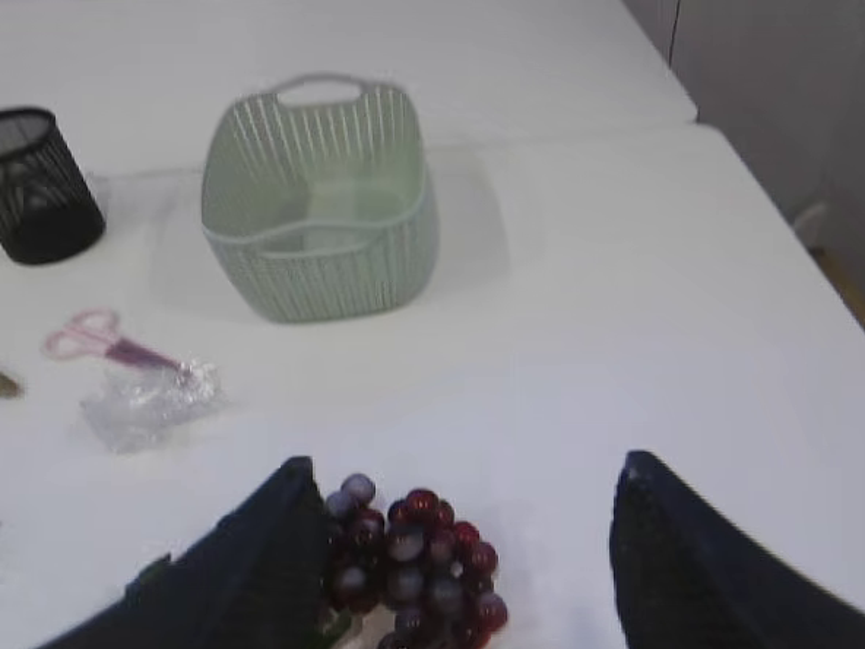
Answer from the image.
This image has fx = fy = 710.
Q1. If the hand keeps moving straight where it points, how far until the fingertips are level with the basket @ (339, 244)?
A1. 341 mm.

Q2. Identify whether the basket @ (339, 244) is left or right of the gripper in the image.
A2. Left.

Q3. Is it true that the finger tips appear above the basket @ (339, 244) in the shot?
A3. No.

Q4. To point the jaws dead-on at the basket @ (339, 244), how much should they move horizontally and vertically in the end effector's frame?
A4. Left by 73 mm, down by 71 mm.

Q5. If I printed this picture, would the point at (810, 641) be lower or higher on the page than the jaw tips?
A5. Lower.

